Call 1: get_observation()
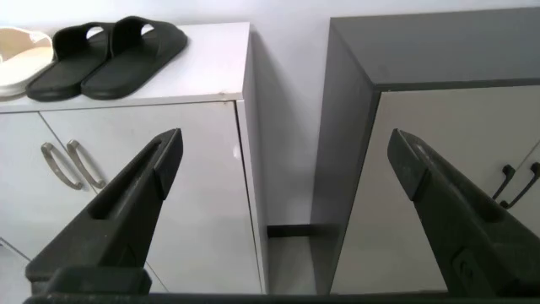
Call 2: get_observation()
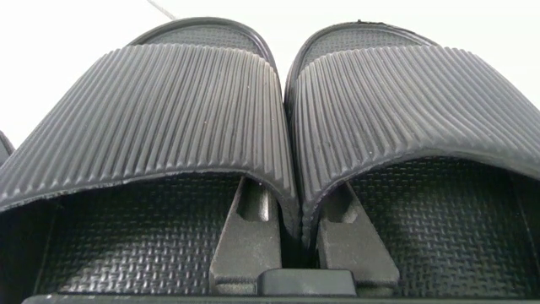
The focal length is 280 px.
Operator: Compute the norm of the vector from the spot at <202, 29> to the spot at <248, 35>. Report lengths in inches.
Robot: 0.9
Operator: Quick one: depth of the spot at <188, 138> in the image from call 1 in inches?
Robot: 17.9
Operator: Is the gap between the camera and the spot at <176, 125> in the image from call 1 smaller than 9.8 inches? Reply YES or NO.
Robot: NO
